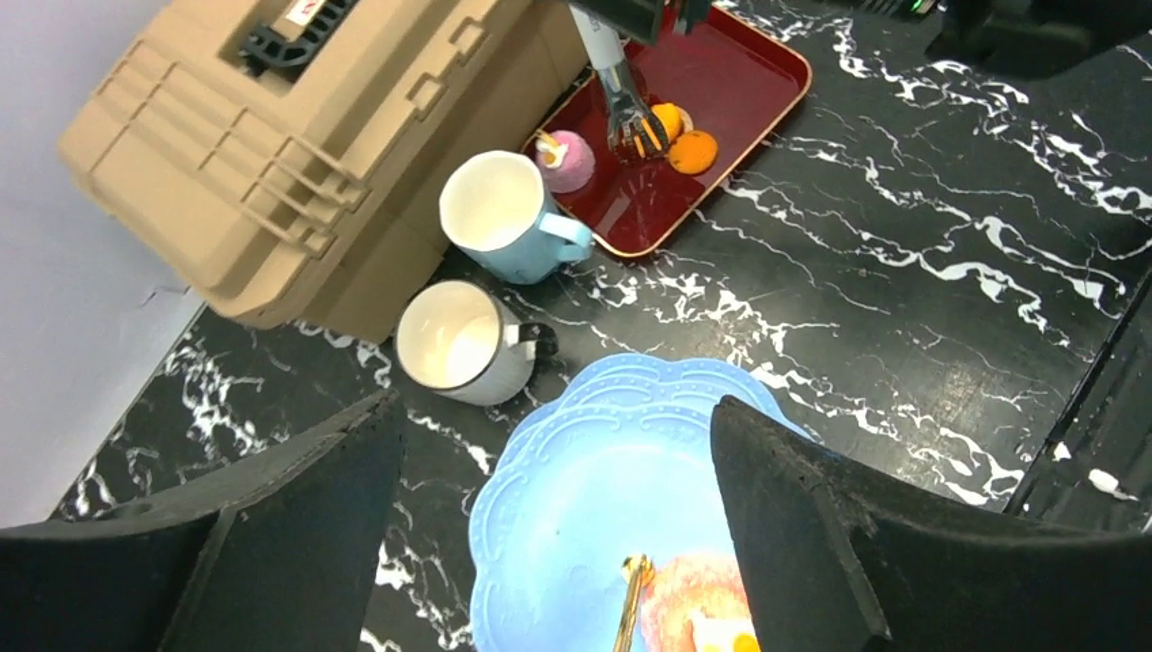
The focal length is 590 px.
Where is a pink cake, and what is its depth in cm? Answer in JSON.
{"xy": [565, 163], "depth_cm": 52.9}
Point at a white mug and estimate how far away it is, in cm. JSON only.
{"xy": [469, 352], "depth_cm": 43.6}
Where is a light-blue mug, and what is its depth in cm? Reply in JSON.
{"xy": [506, 224], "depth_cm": 43.9}
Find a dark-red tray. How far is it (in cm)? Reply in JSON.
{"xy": [722, 71], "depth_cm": 54.3}
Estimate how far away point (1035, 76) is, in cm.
28.4
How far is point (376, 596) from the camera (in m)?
0.501
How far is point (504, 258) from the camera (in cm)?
45.0
